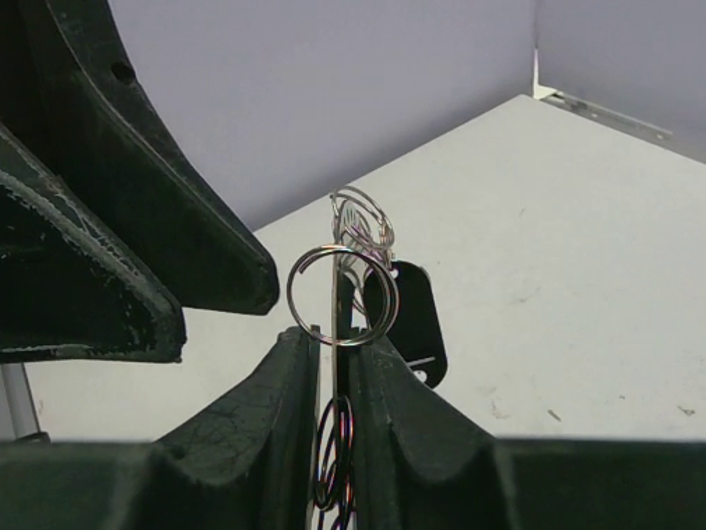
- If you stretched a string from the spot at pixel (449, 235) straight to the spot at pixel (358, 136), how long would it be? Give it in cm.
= 19.6
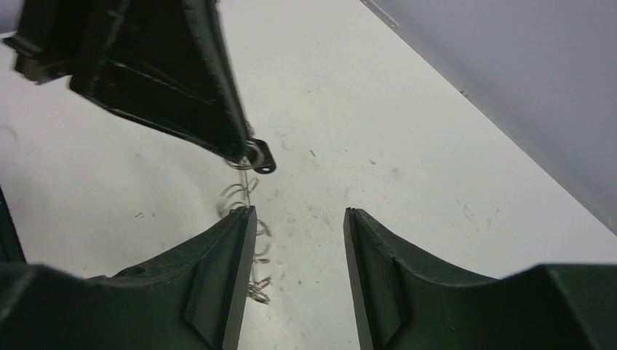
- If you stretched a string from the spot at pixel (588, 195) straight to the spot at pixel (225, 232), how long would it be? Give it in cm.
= 68.9
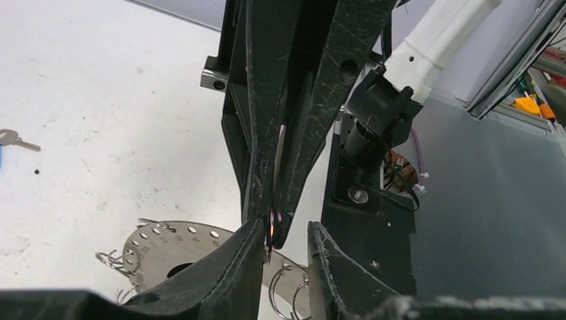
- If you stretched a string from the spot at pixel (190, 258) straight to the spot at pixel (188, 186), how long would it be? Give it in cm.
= 9.8
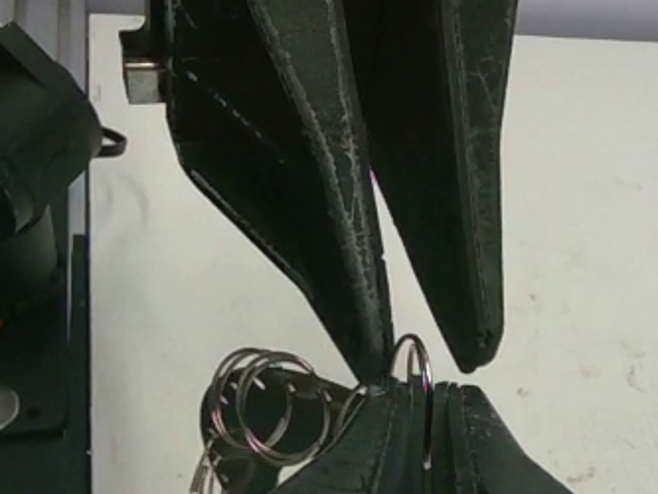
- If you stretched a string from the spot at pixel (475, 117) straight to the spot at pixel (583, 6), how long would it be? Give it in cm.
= 67.8
